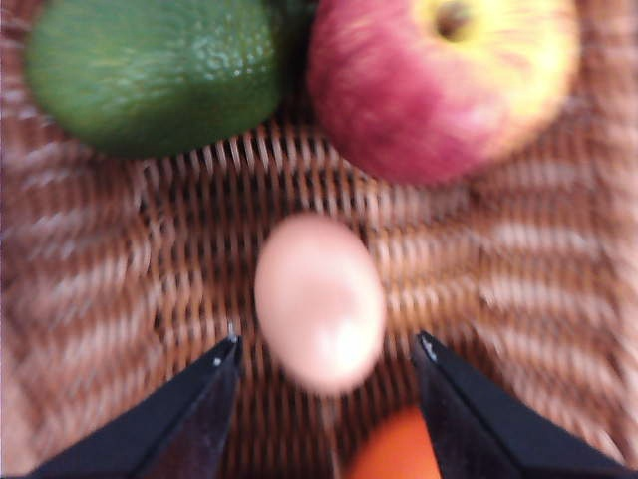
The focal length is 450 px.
Q: Slicing the image top to bottom at a point between the green fruit at (143, 77) and the red apple at (429, 89), would the red apple at (429, 89) be in the left or right half?
A: Right.
Q: If the red apple at (429, 89) were pushed directly toward the centre of the photo, which way would it move in the image, right or left?
A: Left.
Q: Which half of the frame is the better place to drop a tool that must not touch the green fruit at (143, 77), right or left?
A: Right.
Q: To tow the brown wicker basket at (130, 256) toward the nearer side edge of the picture, do you pull it right?
A: No.
